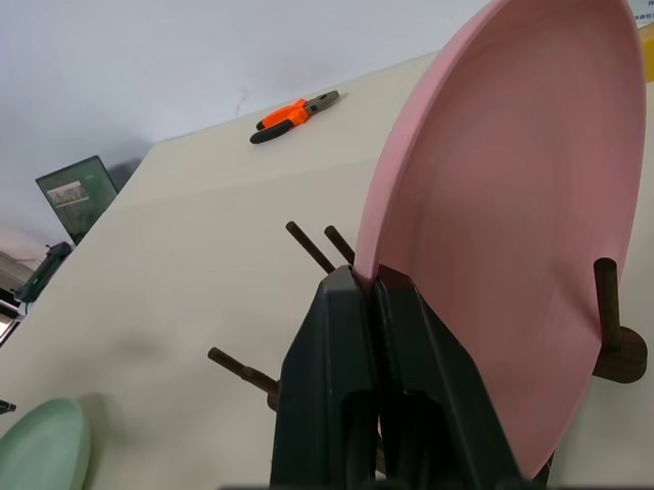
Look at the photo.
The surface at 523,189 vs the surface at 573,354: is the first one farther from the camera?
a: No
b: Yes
a

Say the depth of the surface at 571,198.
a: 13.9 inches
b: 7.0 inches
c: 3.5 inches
b

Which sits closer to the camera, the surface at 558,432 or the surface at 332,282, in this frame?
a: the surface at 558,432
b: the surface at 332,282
b

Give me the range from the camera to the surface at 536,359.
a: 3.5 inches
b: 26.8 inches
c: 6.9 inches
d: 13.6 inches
c

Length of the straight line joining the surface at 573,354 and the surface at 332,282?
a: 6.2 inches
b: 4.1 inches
a

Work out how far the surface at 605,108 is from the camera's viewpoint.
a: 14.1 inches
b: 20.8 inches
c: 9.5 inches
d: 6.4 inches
d

